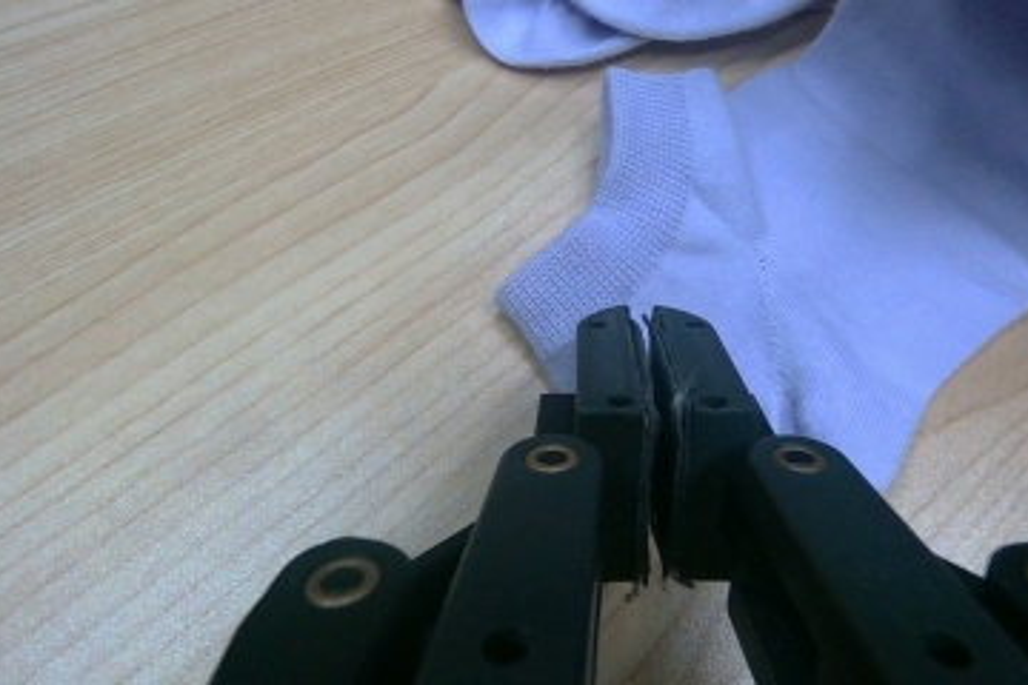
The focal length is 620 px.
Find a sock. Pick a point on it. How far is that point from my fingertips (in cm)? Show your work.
Where the fingertips would meet: at (638, 378), depth ≈ 11.2 cm
Sock: at (852, 206), depth ≈ 12.3 cm
Forward = object depth - fingertip depth = 12.3 - 11.2 = 1.1 cm
Right of the fingertips ≈ 4.4 cm
Down from the fingertips ≈ -3.4 cm
Straight-line distance = √(forward² + right² + down²) = √(1.1² + 4.4² + (-3.4)²) = 5.7 cm
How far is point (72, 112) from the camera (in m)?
0.141
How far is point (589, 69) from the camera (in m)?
0.156
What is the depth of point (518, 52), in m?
0.152
